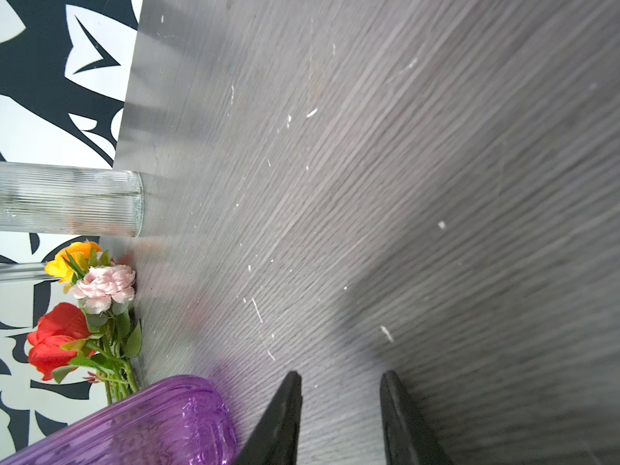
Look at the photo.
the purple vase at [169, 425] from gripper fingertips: 0.146 m
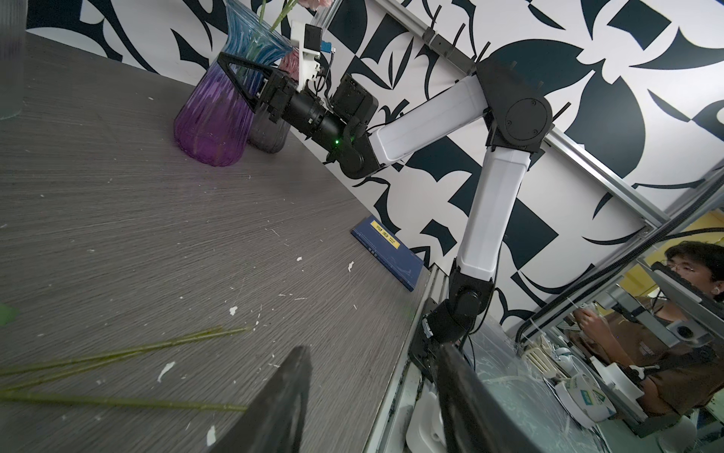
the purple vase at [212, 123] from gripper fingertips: 0.435 m
